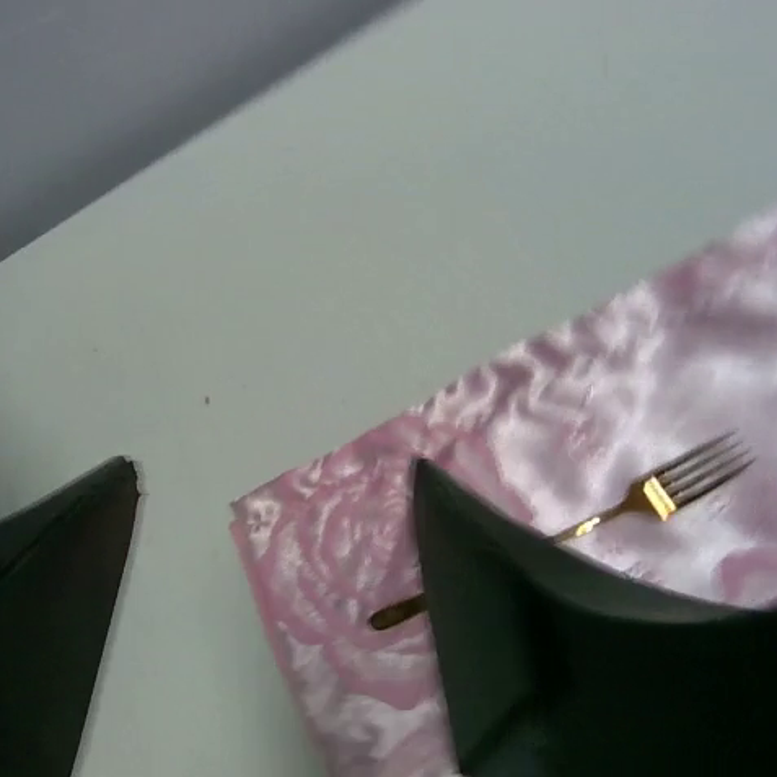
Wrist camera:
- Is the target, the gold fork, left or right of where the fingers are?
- Should be right.
